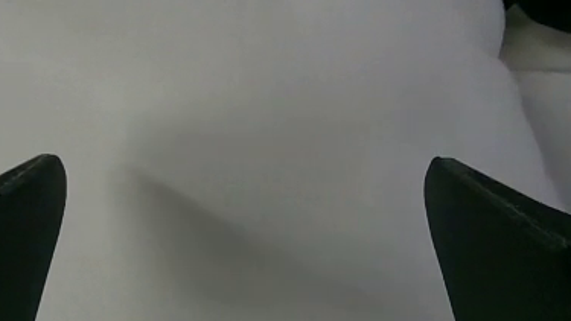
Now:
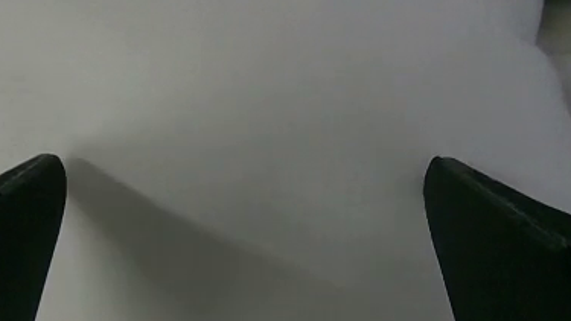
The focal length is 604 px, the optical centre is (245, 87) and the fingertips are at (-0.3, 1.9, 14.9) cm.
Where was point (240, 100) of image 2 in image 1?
[249, 102]
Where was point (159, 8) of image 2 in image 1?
[178, 21]
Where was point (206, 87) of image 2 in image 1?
[219, 91]
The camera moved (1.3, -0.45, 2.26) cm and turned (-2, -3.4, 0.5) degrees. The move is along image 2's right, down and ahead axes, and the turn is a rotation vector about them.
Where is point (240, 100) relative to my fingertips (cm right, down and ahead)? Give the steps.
Match in image 1: (249, 102)
Lens distortion: small
Corrected for the turn = (249, 102) rotated by (2, 3.4, -0.5) degrees = (285, 81)
Parallax in x = 285 - 240 = 45 px
Pixels from centre = 285 - 245 = 40 px
Depth = (focal length * move right - pixels from centre * move ahead) / parallax = (604 * 1.3 - 40 * 2.26) / 45 = (785.2 - 90.4) / 45 = 694.8 / 45 = 15.4 cm
Right of the camera = (x - centre x) * depth / focal length = (240 - 245) * 15.4 / 604 = -0.1 cm
Down from the camera = (y - centre y) * depth / focal length = (100 - 87) * 15.4 / 604 = 0.3 cm
Offset = (right, down, depth) - fingertips = (-0.1, 0.3, 15.4) - (-0.3, 1.9, 14.9) = (0.2, -1.6, 0.5) cm
If I closed now, would that point be between the fingertips? maybe
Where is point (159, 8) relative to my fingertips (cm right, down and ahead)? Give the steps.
Match in image 1: (178, 21)
Lens distortion: small
Corrected for the turn = (178, 21) rotated by (2, 3.4, -0.5) degrees = (213, 0)
Parallax in x = 213 - 159 = 54 px
Pixels from centre = 213 - 245 = -32 px
Depth = (focal length * move right - pixels from centre * move ahead) / parallax = (604 * 1.3 - (-32) * 2.26) / 54 = (785.2 - (-72.32)) / 54 = 857.52 / 54 = 15.9 cm
Right of the camera = (x - centre x) * depth / focal length = (159 - 245) * 15.9 / 604 = -2.3 cm
Down from the camera = (y - centre y) * depth / focal length = (8 - 87) * 15.9 / 604 = -2.1 cm
Offset = (right, down, depth) - fingertips = (-2.3, -2.1, 15.9) - (-0.3, 1.9, 14.9) = (-2.0, -4.0, 1.0) cm
If I closed now, would that point be between the fingertips? no
